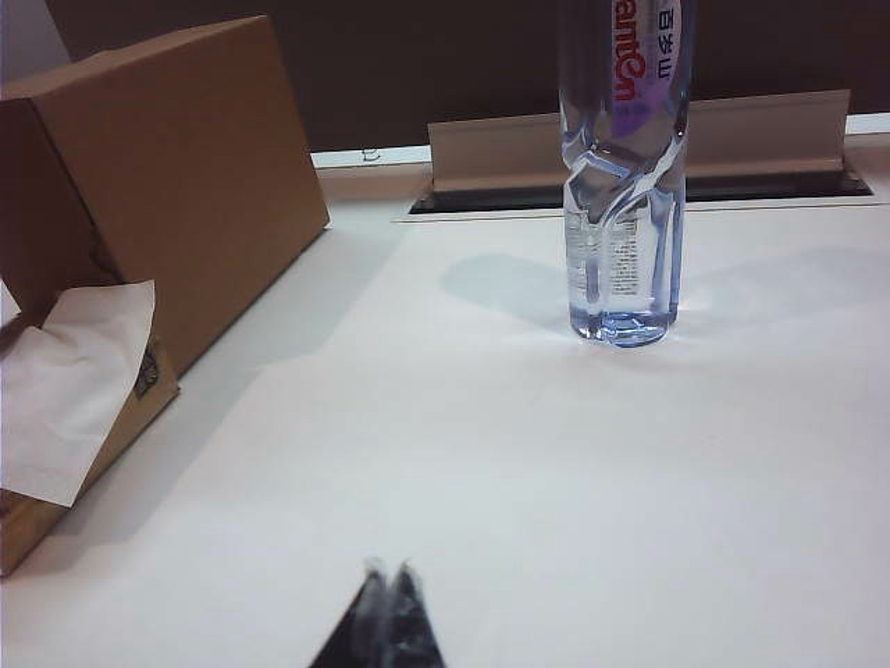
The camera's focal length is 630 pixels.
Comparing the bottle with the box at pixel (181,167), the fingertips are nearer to the bottle.
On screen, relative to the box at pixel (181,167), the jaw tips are lower.
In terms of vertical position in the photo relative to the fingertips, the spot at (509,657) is further down.
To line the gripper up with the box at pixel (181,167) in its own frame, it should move 16.3 cm left and 3.5 cm down.
